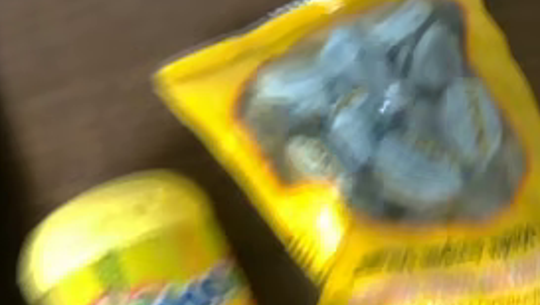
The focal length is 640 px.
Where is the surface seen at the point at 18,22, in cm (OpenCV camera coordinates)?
(-9.8, -5.0, 26.4)

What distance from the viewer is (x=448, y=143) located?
0.175 meters

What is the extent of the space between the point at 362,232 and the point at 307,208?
1.7 centimetres

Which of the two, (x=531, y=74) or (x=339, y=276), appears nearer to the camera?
(x=339, y=276)

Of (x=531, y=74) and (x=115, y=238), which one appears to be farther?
(x=531, y=74)

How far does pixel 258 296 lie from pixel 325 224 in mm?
53

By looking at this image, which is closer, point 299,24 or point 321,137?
point 321,137

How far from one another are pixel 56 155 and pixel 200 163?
5.8cm

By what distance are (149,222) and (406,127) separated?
0.077 metres

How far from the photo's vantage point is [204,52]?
21.3cm

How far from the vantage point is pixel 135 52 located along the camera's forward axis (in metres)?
0.248

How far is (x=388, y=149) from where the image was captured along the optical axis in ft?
0.574

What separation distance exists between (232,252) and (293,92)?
0.067m

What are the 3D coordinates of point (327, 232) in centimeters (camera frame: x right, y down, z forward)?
(1.6, 2.3, 17.9)

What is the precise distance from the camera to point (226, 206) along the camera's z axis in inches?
8.96

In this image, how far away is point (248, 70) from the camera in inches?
7.80

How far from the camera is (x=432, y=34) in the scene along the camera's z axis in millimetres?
185

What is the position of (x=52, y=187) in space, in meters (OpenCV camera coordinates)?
(-0.081, 0.014, 0.248)

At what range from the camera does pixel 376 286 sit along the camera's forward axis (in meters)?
0.167

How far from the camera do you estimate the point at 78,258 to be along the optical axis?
177mm

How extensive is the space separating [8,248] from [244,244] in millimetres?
94
